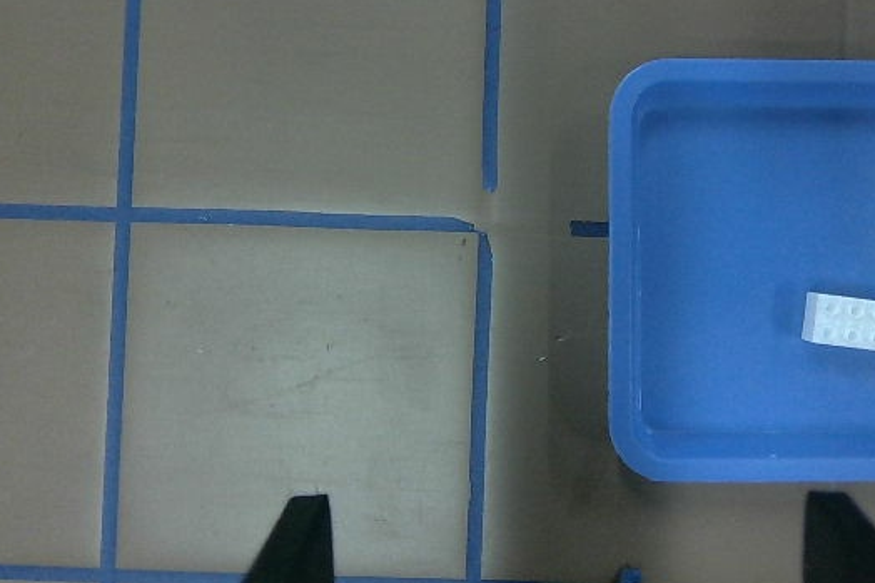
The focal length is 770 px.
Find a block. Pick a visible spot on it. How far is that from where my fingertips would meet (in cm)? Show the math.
Where the fingertips would meet: at (571, 500), depth ≈ 16.0 cm
Block: at (847, 321), depth ≈ 49.8 cm
Ahead = object depth − fingertip depth = 49.8 − 16.0 = 33.8 cm
Right of the fingertips ≈ 20.2 cm
Down from the fingertips ≈ 0.7 cm
Distance = √(ahead² + right² + down²) = √(33.8² + 20.2² + 0.7²) = 39.4 cm
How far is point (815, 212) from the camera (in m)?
0.518
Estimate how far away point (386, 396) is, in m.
0.522
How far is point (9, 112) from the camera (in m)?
0.523
